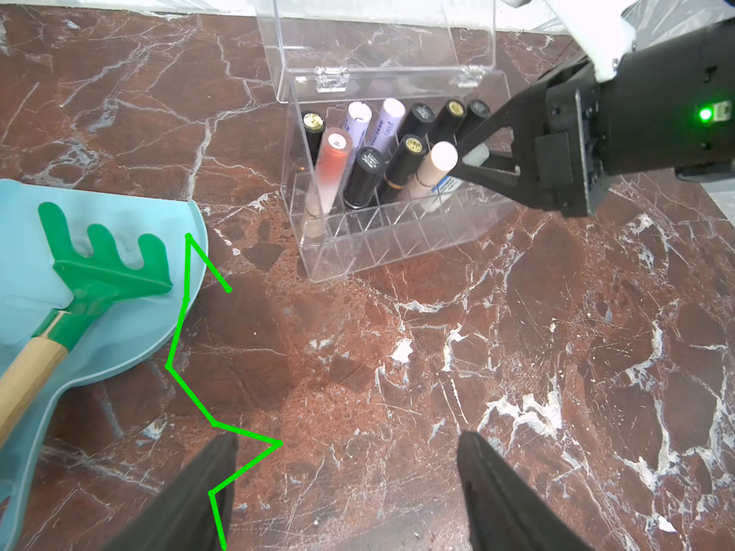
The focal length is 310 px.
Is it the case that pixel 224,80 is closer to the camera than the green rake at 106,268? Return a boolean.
false
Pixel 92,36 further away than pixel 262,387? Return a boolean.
true
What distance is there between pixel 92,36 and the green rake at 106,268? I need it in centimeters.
~22.8 centimetres
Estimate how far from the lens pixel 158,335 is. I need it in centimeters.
~19.0 centimetres
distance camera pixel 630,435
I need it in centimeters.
~28.9 centimetres
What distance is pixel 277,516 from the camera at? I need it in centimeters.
~18.3 centimetres
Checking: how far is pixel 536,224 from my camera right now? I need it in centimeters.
~35.4 centimetres
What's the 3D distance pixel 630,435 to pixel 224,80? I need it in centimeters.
~48.1 centimetres
